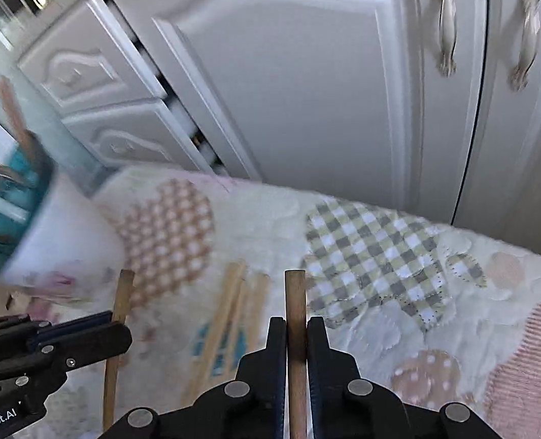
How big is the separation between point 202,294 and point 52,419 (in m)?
0.224

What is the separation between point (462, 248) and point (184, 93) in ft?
1.475

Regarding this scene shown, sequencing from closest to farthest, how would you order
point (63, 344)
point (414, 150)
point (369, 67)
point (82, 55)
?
point (63, 344), point (369, 67), point (414, 150), point (82, 55)

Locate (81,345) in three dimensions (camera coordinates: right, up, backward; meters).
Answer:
(-0.097, -0.061, -0.128)

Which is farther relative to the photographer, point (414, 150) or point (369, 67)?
point (414, 150)

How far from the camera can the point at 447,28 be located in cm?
20.2

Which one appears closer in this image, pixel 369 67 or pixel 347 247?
pixel 347 247

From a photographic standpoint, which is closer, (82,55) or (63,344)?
(63,344)

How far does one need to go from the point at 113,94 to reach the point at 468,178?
1.964 feet

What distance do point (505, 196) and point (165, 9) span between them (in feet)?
1.669

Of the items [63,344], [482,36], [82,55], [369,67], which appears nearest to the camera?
[63,344]

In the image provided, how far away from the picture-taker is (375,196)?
48.8 cm

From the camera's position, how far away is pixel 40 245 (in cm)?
18.5

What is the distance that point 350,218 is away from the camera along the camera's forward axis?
0.220 metres

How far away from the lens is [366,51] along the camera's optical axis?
276 millimetres

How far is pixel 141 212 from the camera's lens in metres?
0.307

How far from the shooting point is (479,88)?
0.240 metres

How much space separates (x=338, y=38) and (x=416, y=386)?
0.311 metres

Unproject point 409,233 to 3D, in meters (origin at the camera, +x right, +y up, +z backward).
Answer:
(0.094, -0.008, -0.198)

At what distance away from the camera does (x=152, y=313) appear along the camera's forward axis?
0.778 feet

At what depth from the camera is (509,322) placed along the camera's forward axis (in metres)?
0.143

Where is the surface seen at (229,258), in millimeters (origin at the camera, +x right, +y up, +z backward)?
(-32, -30, -239)

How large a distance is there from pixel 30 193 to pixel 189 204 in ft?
0.477
